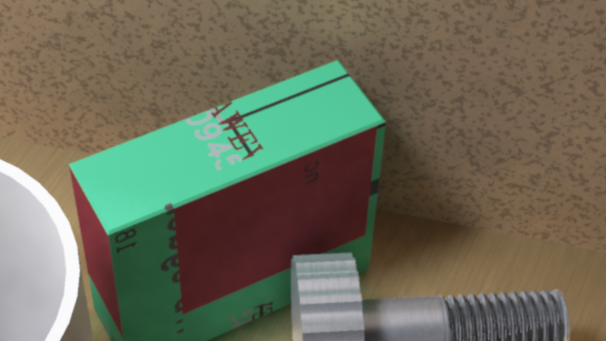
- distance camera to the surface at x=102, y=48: 42.6 centimetres.
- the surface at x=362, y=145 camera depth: 38.7 centimetres.
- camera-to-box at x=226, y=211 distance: 37.7 centimetres.
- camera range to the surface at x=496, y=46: 38.8 centimetres.
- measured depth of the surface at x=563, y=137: 41.2 centimetres.
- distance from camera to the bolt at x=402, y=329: 39.2 centimetres.
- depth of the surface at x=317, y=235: 41.2 centimetres.
